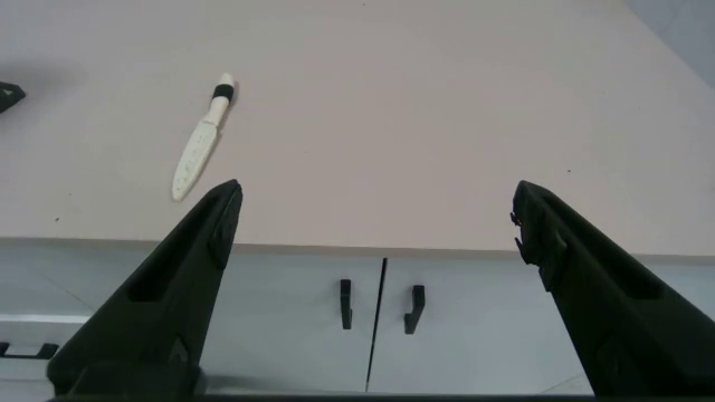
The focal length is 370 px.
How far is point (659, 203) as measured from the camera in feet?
1.127

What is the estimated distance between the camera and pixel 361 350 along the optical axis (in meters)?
0.584

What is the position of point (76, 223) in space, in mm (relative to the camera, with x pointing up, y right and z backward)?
(-20, -243, -315)

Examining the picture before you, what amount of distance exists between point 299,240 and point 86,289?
0.312 meters

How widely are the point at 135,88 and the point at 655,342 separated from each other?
0.496m

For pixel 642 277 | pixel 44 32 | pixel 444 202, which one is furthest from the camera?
pixel 44 32

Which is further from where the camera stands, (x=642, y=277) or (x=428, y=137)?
(x=428, y=137)

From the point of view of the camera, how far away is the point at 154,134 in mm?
378

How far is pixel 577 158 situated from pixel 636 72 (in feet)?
0.642

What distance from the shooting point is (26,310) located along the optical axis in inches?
20.95

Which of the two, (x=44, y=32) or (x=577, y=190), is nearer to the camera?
(x=577, y=190)

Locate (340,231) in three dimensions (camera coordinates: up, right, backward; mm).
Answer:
(-28, -14, -323)

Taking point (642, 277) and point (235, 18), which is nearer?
point (642, 277)

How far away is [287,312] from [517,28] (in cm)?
50.8

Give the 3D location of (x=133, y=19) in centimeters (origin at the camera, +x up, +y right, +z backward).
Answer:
(25.8, -31.6, -51.6)

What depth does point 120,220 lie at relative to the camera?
1.046 ft

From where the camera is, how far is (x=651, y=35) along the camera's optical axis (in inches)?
20.43

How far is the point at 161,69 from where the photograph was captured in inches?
17.39

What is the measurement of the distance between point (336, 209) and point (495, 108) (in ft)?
0.733

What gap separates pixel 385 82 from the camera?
0.438m

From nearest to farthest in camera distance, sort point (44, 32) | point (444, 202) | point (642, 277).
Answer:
point (642, 277), point (444, 202), point (44, 32)

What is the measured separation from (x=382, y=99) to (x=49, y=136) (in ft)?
1.157

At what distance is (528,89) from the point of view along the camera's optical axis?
435 millimetres
